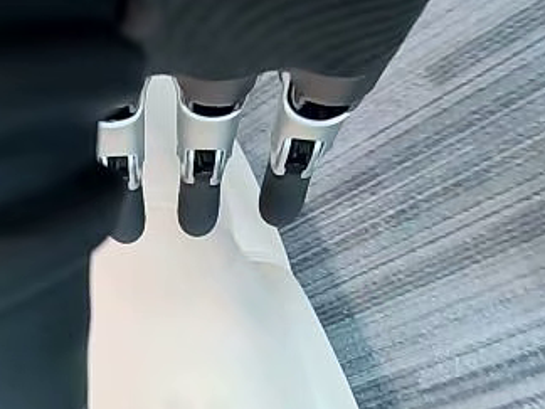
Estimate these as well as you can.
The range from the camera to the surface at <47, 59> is 4.9cm.
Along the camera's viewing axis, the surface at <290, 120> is 14.5cm out.
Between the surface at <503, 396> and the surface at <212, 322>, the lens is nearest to the surface at <212, 322>.
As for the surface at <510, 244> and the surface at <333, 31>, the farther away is the surface at <510, 244>.
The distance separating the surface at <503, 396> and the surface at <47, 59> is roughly 57.0cm.
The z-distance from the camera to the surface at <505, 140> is 58.1cm.
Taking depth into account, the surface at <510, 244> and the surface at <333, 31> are 51.9cm apart.
